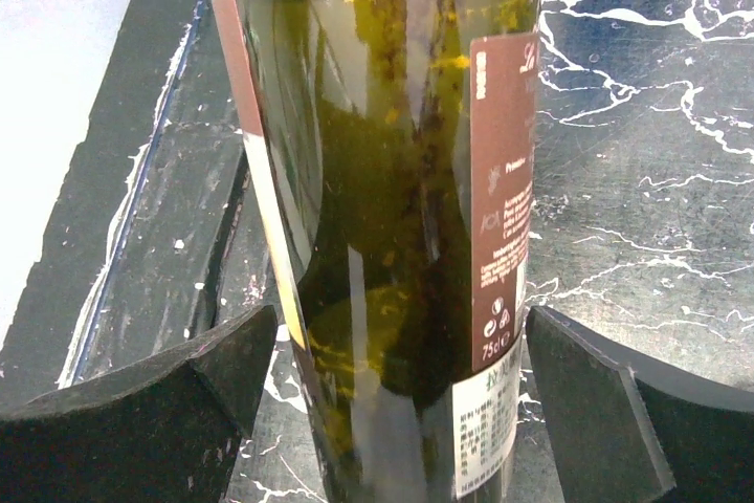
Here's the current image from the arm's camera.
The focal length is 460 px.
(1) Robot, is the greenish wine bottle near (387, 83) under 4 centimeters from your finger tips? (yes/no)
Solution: No
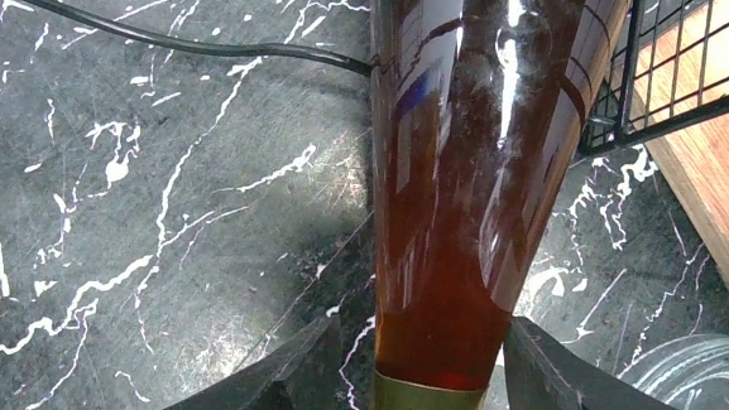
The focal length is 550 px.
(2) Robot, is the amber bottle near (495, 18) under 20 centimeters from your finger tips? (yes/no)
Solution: Yes
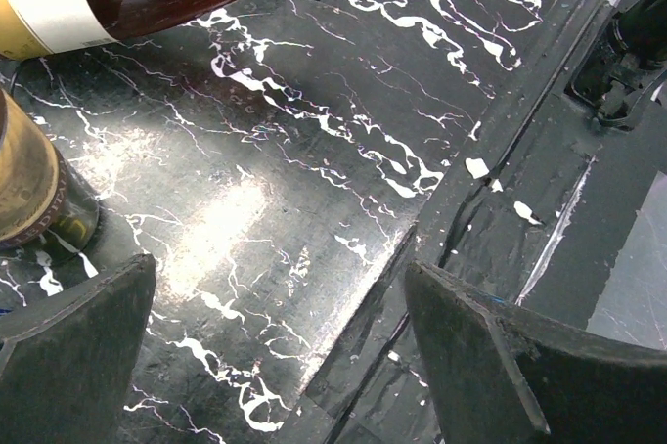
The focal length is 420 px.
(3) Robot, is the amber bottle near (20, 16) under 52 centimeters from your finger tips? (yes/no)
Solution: Yes
